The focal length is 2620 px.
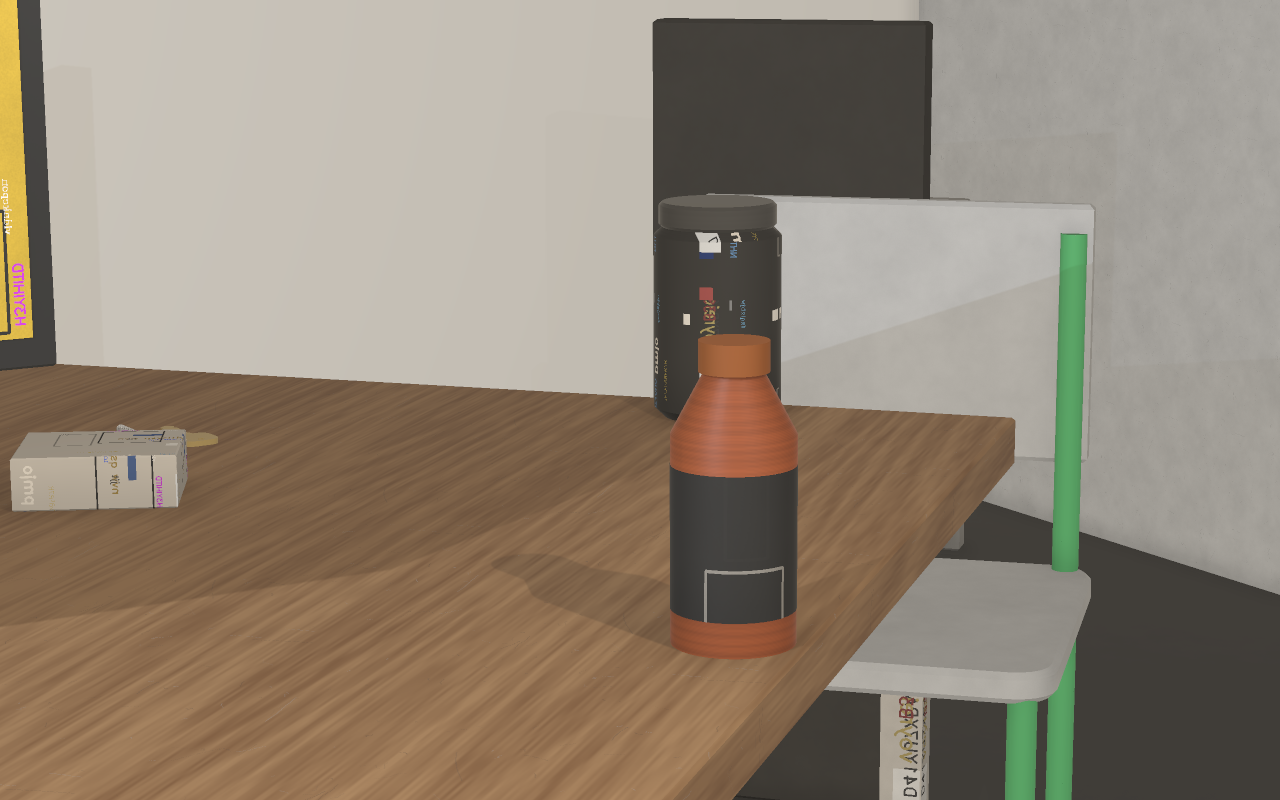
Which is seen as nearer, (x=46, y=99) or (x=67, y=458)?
(x=67, y=458)

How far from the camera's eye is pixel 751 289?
153.9 cm

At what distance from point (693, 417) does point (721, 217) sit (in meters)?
0.472

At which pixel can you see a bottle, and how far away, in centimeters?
[733,508], 106.5 centimeters

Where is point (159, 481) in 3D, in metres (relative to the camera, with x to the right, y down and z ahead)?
(-0.247, 0.042, 1.344)

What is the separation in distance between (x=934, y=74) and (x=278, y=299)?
141.1 cm

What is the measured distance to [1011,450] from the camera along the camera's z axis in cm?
156.7

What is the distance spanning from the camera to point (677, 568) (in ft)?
3.558

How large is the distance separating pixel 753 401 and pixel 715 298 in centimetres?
47.1

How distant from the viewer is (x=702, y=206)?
153.5cm

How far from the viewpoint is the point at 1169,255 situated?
4.596 metres

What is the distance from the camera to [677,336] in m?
1.548

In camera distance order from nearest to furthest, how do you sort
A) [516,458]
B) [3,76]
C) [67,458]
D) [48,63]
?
[3,76]
[67,458]
[516,458]
[48,63]

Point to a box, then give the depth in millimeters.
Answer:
(99, 470), 1340 millimeters

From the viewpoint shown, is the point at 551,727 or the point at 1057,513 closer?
the point at 551,727

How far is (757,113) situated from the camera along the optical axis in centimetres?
327.2

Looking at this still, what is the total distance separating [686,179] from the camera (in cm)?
331.5

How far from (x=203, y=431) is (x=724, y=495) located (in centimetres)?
55.9

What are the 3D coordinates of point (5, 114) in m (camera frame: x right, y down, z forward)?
(-0.238, -0.107, 0.983)
